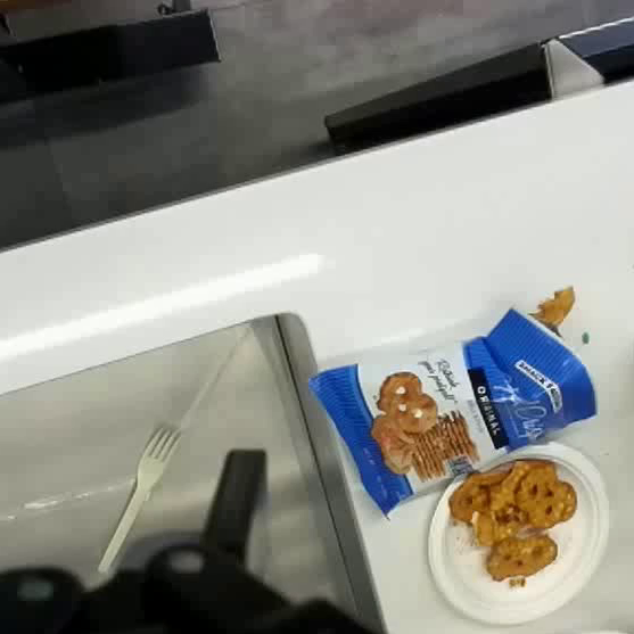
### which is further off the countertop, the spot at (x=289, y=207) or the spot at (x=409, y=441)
The spot at (x=409, y=441)

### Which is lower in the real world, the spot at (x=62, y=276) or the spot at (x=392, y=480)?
The spot at (x=62, y=276)

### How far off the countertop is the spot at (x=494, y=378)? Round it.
Roughly 0.06 m

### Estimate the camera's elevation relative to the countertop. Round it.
Roughly 0.56 m

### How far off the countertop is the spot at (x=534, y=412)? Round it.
Roughly 0.07 m

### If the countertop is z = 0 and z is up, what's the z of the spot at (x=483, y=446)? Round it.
Roughly 0.06 m

